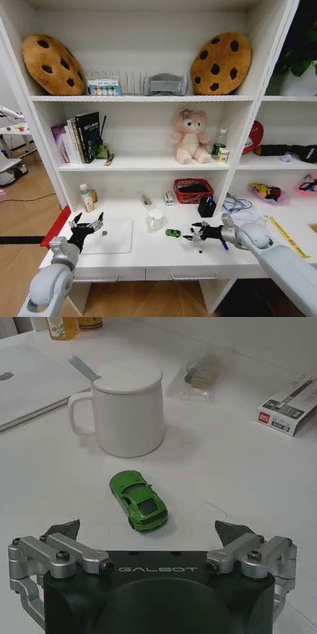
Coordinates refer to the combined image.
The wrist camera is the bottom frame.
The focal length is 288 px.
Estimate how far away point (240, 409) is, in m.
0.439
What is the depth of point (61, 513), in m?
0.309
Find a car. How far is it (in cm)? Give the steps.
Position in the image: (138, 501)
Edge pixels: (122, 509), (154, 491)
Span in the image = √((154 - 122)² + (509 - 491)²) = 37 px
Actual span ≈ 3.7 cm
Depth = focal length · actual span / span in the image = 288 · 3.7 / 37 = 28.8 cm
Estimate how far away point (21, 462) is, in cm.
37.6
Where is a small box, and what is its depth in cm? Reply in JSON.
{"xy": [294, 404], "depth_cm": 40.0}
